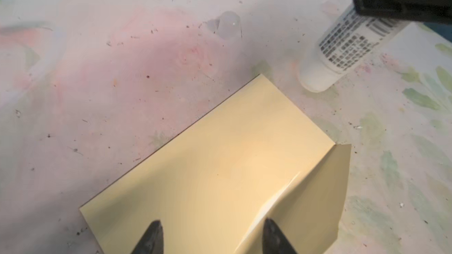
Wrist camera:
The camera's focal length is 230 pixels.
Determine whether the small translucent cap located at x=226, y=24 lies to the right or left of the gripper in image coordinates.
Right
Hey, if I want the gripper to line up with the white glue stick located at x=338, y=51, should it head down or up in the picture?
Up
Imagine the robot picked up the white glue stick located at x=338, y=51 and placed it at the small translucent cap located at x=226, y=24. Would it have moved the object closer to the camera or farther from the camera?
Farther
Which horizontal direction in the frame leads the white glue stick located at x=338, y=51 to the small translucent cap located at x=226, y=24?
Left
